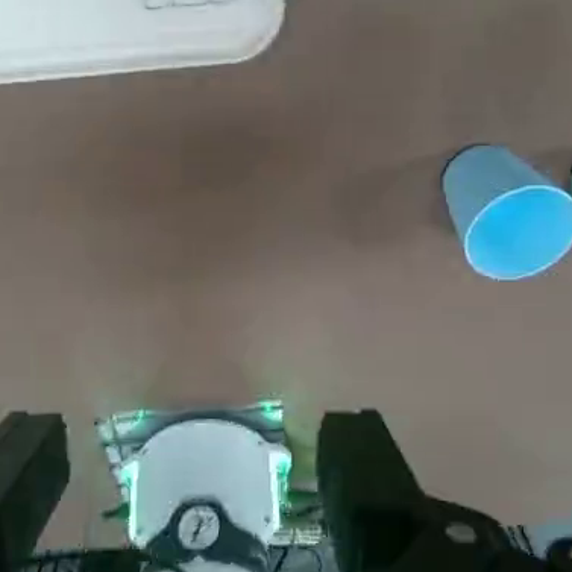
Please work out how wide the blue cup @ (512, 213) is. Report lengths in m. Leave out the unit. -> 0.070
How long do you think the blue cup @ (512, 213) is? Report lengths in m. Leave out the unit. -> 0.104
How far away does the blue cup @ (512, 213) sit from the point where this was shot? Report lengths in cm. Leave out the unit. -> 43.7
